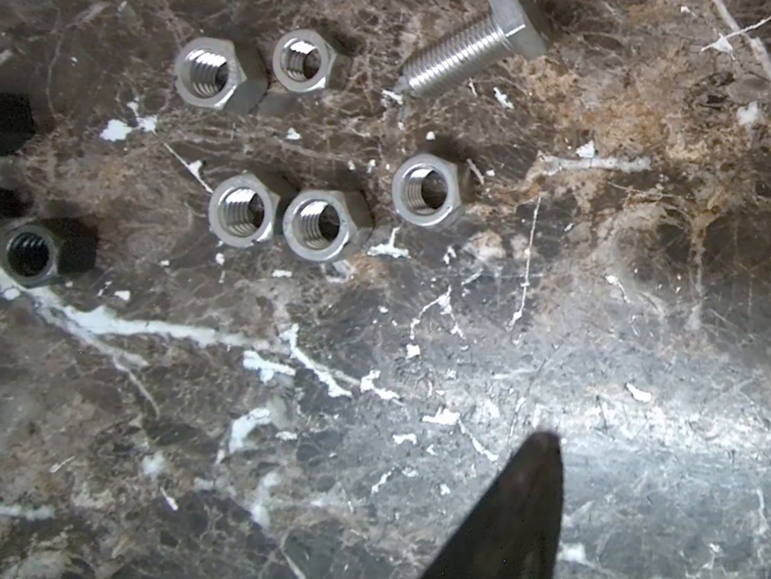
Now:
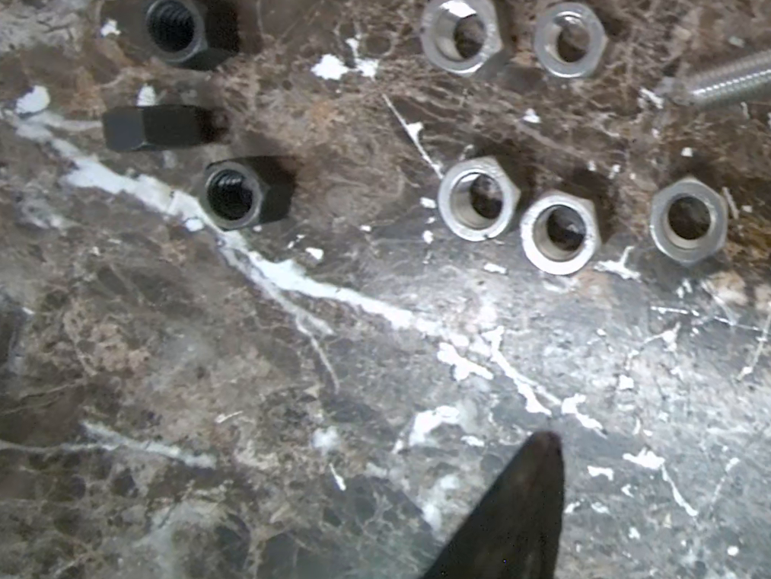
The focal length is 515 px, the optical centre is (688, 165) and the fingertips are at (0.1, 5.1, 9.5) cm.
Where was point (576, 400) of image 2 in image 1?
[372, 376]
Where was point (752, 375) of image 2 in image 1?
[522, 319]
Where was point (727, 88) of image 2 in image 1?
[435, 74]
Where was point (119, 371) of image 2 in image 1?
out of view
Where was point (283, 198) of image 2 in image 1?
[87, 251]
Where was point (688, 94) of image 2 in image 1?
[410, 86]
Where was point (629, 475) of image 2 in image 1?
[430, 435]
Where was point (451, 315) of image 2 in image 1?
[251, 324]
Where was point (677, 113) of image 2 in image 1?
[416, 104]
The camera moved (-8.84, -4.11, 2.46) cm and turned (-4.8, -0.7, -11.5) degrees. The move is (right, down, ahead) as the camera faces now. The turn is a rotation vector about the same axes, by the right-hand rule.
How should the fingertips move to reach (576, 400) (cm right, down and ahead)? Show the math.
Same point in image 1: (372, 376)
Lens distortion: small
Without the rotation = (372, 376) rotated by (4.8, 0.7, 11.5) degrees = (358, 263)
Parallax in x = 358 - 576 = -218 px
Pixels from centre = 358 - 688 = -330 px
Depth = (focal length * move right - pixels from centre * move ahead) / parallax = (515 * (-8.84) - (-330) * 2.46) / (-218) = (-4552.6 - (-811.8)) / (-218) = -3740.8 / (-218) = 17.2 cm
Right of the camera: about -3.7 cm
Down from the camera: about 7.3 cm
From the fingertips = (right, down, depth) - fingertips = (-3.7, 7.3, 17.2) - (0.1, 5.1, 9.5) = (-3.8, 2.2, 7.7) cm
Between the fingers? no
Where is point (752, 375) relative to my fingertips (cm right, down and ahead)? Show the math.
Same point in image 1: (522, 319)
Lens distortion: small
Without the rotation = (522, 319) rotated by (4.8, 0.7, 11.5) degrees = (509, 238)
Parallax in x = 509 - 752 = -243 px
Pixels from centre = 509 - 688 = -179 px
Depth = (focal length * move right - pixels from centre * move ahead) / parallax = (515 * (-8.84) - (-179) * 2.46) / (-243) = (-4552.6 - (-440.34)) / (-243) = -4112.26 / (-243) = 16.9 cm
Right of the camera: about 2.1 cm
Down from the camera: about 6.4 cm
From the fingertips = (right, down, depth) - fingertips = (2.1, 6.4, 16.9) - (0.1, 5.1, 9.5) = (2.0, 1.3, 7.4) cm
Between the fingers? no
